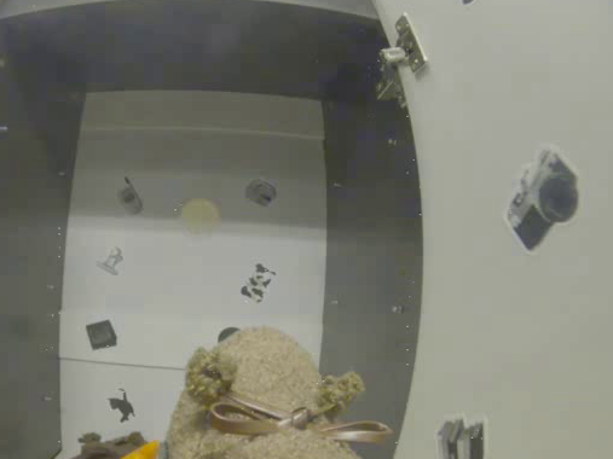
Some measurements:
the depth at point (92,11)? 274 millimetres
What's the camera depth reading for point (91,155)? 468 millimetres
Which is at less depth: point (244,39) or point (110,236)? point (244,39)
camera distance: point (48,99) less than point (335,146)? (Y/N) Y
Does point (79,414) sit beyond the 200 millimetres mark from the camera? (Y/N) Y
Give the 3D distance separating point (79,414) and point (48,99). 467 millimetres
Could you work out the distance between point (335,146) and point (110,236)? 321 millimetres
